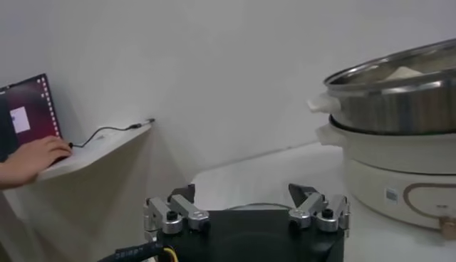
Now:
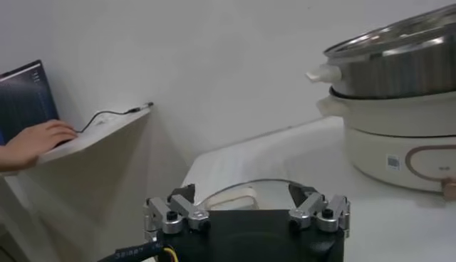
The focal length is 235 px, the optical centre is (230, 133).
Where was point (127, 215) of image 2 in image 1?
[123, 230]
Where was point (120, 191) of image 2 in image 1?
[118, 205]
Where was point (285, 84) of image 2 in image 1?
[285, 105]
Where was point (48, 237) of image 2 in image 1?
[42, 250]
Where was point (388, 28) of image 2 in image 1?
[387, 59]
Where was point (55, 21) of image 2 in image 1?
[62, 36]
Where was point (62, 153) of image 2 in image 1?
[62, 171]
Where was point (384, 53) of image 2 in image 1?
[383, 92]
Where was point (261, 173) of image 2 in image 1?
[259, 195]
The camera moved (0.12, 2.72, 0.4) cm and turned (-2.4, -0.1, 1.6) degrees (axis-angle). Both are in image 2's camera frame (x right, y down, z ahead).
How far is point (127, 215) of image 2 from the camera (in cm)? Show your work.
In image 1: (123, 230)
Lens distortion: small
Corrected for the turn = (123, 230) rotated by (2.4, 0.1, -1.6) degrees = (128, 221)
Parallax in y = 221 - 215 = 6 px, too small to triangulate
Depth by eye: about 92.1 cm
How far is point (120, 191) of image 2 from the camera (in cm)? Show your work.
In image 1: (118, 205)
Lens distortion: small
Corrected for the turn = (118, 205) rotated by (2.4, 0.1, -1.6) degrees = (122, 197)
Parallax in y = 197 - 191 = 6 px, too small to triangulate
Depth by eye: about 88.9 cm
